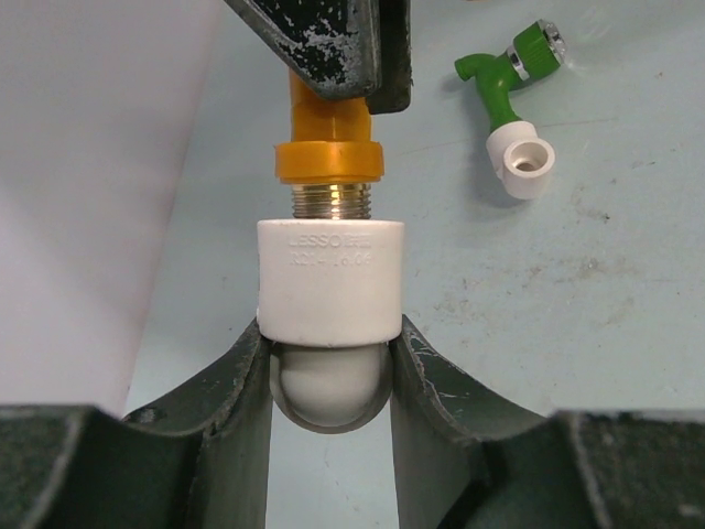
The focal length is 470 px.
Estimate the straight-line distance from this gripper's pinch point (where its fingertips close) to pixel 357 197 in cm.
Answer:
4.7

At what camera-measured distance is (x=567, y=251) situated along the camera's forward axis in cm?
34.3

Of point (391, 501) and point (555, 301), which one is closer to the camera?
point (555, 301)

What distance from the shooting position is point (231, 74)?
2.359ft

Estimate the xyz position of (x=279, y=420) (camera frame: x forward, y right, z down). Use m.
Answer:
(0.482, -0.075, 0.159)

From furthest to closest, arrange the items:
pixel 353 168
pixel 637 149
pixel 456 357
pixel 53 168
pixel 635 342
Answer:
pixel 53 168, pixel 456 357, pixel 637 149, pixel 635 342, pixel 353 168

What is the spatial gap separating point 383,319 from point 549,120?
32.3 centimetres

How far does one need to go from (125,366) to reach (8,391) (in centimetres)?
14.9

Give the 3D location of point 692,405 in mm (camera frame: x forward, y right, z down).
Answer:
(278, 199, 82)

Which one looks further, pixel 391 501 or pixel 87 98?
pixel 87 98

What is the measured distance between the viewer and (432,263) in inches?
16.16

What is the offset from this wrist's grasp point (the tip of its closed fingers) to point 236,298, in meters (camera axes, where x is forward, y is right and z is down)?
(0.427, -0.137, 0.023)

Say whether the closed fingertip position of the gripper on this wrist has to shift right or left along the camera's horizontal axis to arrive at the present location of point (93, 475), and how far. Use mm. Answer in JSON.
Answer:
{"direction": "left", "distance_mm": 17}

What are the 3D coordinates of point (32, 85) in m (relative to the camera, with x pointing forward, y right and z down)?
(0.602, -0.416, -0.233)

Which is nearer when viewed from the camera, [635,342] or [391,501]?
[635,342]

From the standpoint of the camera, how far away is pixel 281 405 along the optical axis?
0.402 ft

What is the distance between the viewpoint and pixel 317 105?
0.373 feet

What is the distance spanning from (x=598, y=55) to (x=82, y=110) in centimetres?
63.4

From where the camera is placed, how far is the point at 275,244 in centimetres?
11.5

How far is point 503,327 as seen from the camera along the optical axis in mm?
359

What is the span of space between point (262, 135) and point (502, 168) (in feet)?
1.25

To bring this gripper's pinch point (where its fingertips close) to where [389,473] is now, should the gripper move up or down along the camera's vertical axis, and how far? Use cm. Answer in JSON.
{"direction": "down", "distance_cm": 15.4}

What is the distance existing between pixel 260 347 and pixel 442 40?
0.44 metres

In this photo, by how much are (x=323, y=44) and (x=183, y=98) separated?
0.75m

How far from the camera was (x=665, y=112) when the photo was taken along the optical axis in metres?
0.32

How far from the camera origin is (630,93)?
340 millimetres

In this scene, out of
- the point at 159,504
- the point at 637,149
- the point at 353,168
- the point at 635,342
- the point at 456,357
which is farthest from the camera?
the point at 456,357
